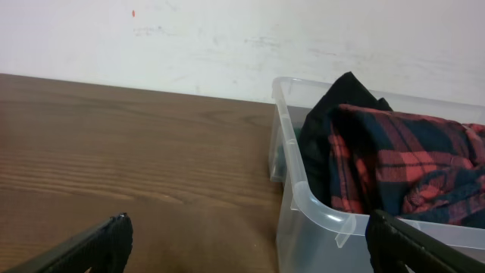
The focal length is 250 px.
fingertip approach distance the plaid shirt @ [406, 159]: 105 mm
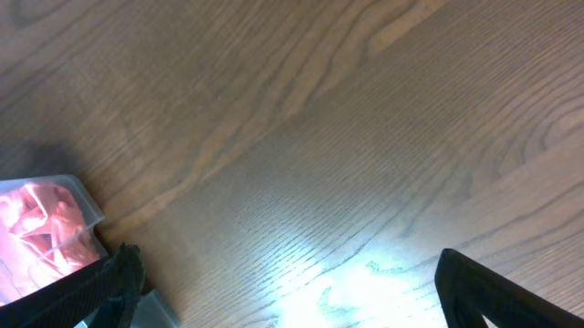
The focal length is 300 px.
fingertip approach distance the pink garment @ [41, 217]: 159 mm
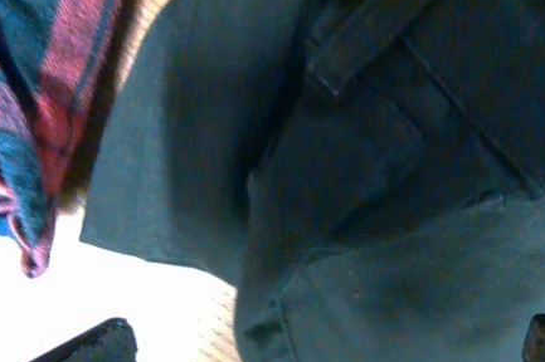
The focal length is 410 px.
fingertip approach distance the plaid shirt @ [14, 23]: 56 mm
